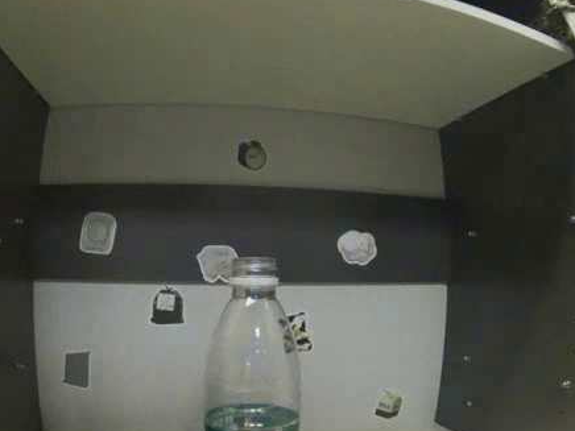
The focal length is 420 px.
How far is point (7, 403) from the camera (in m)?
0.34
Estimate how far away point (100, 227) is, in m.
0.43
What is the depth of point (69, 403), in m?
0.43
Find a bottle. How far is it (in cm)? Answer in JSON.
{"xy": [249, 357], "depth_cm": 24.1}
